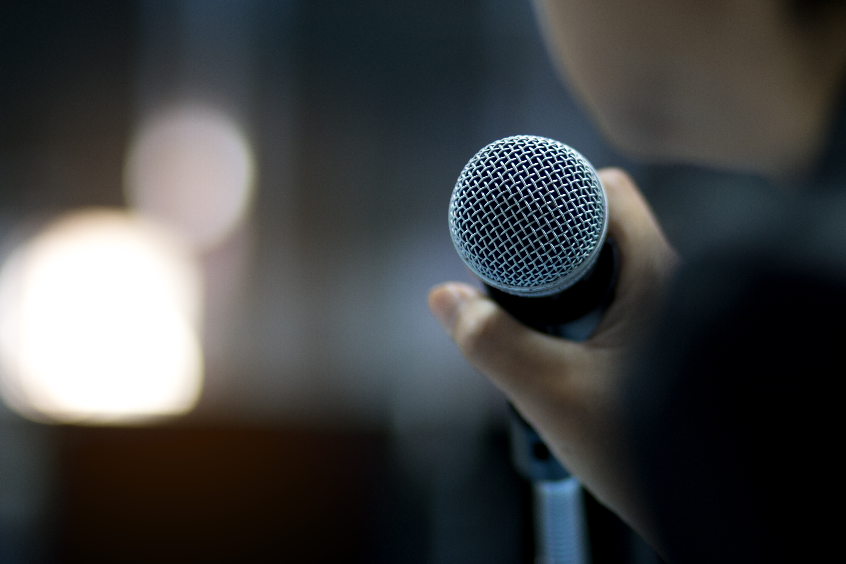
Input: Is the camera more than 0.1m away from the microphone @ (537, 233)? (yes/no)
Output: Yes.
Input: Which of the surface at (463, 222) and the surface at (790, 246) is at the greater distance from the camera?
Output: The surface at (463, 222).
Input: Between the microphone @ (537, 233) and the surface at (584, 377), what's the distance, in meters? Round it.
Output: 0.06m.
